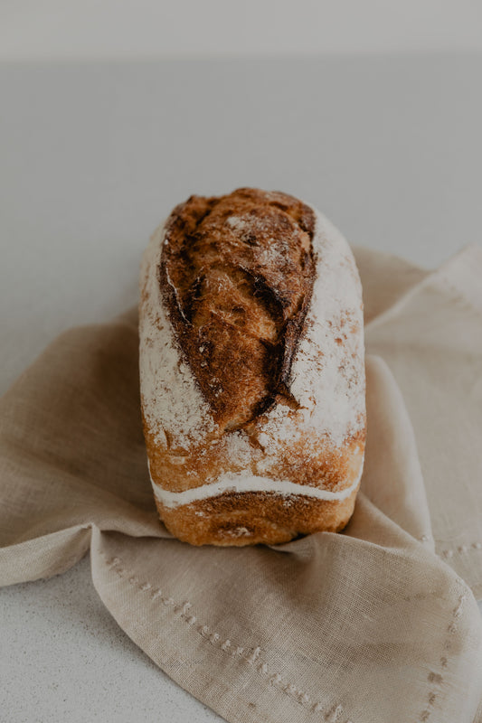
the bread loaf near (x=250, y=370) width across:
11.2 cm
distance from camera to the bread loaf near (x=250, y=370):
59.8 cm
